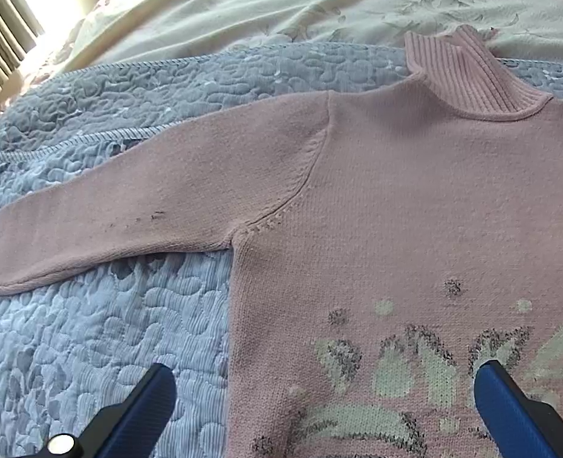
Which one is closer to the lens, pixel (91, 77) or pixel (447, 252), in this image? Pixel (447, 252)
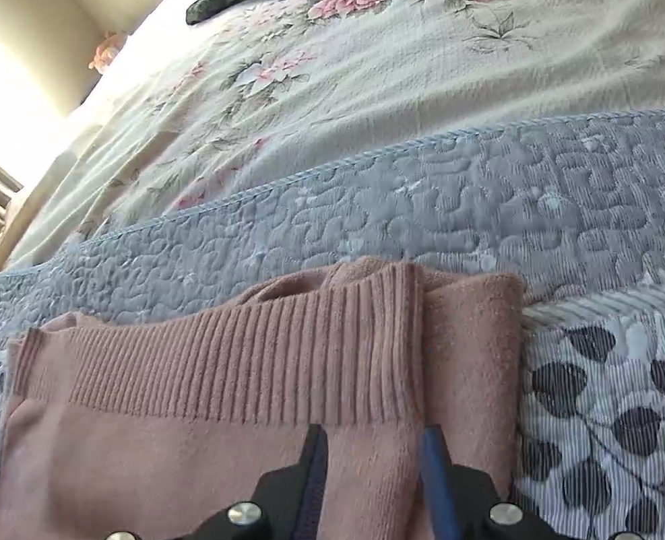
Which one is closer to the lens, pixel (352, 29) or pixel (504, 54), in this image? Pixel (504, 54)
